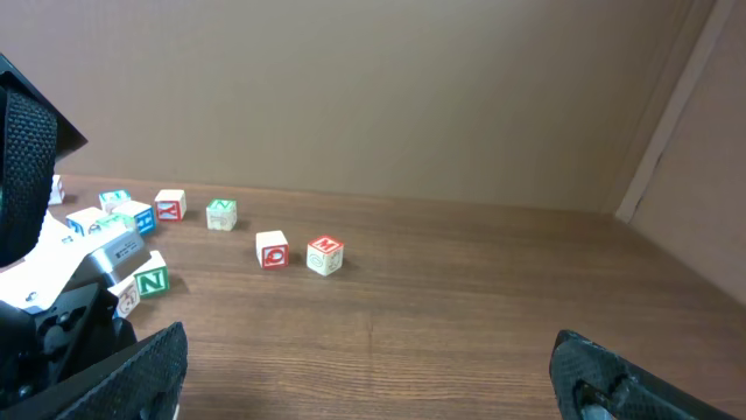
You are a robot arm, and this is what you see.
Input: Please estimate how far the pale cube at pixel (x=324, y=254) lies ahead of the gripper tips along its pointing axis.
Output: 11.3 in.
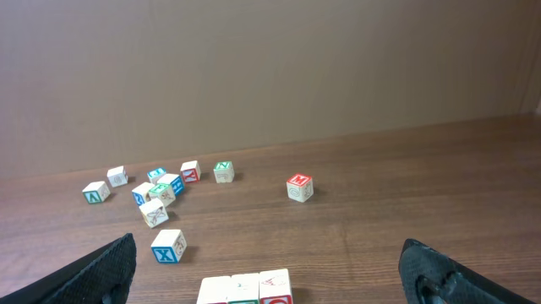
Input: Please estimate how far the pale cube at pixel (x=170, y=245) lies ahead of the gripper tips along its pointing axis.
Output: 7.3 in.
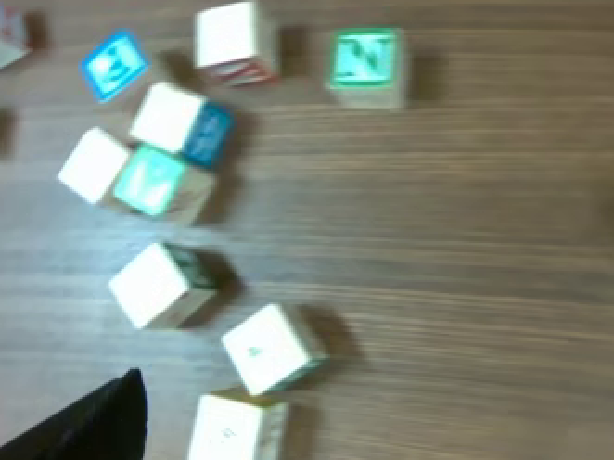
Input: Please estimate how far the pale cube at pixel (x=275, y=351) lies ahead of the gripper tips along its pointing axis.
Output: 5.3 in.
